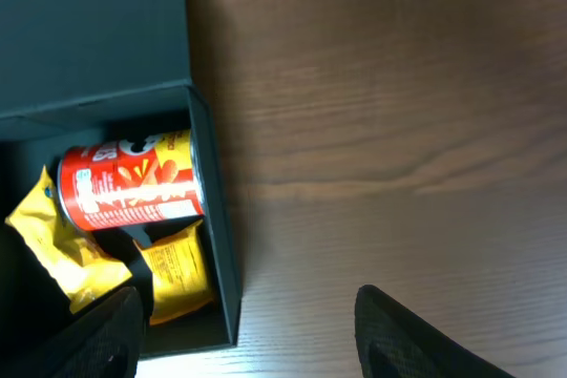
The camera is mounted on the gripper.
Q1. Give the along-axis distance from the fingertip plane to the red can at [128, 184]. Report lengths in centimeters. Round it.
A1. Around 14 centimeters forward.

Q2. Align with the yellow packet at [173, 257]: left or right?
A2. Looks like left.

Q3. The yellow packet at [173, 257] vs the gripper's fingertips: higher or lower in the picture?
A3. In the picture, the yellow packet at [173, 257] appears higher than the gripper's fingertips.

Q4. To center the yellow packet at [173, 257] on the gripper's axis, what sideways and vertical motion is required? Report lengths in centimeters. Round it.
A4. It's 6 centimeters left and 9 centimeters down.

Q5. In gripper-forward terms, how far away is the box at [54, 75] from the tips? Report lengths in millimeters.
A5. 177 millimeters from the fingertips.

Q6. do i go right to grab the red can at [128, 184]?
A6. nope

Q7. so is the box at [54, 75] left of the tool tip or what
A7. yep

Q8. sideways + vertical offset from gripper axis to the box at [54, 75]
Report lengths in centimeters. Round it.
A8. You'd move 14 centimeters left and 4 centimeters up.

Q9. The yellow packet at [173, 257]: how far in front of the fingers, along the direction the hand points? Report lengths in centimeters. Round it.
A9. 15 centimeters more.

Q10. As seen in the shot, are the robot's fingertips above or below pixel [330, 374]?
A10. The robot's fingertips appear above pixel [330, 374] in the shot.

